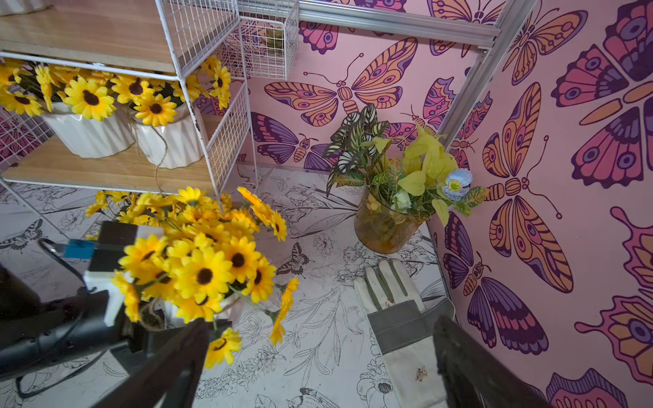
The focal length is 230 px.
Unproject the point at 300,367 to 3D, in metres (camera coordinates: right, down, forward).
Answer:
(-0.036, 0.284, 0.417)

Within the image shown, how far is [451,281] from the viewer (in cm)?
58.1

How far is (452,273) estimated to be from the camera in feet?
1.90

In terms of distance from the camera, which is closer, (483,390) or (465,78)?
(483,390)

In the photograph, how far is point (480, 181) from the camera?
0.52m

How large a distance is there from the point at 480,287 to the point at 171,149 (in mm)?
619

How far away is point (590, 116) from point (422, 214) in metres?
0.26

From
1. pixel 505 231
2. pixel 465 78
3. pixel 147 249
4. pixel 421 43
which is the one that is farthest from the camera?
pixel 465 78

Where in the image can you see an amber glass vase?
(383, 229)

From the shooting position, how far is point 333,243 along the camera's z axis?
58.6cm

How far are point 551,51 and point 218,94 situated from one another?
535mm

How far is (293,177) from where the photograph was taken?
721 mm

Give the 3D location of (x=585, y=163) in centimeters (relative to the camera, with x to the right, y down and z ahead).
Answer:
(36.9, -4.8, 31.8)

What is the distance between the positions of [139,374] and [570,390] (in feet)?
1.64

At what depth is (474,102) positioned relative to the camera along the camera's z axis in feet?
1.84

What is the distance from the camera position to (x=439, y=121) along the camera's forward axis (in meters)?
0.64

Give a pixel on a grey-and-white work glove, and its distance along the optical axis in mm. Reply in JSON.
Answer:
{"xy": [403, 318], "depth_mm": 481}

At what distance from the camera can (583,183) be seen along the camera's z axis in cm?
31.8

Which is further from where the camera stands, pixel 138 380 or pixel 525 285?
pixel 525 285
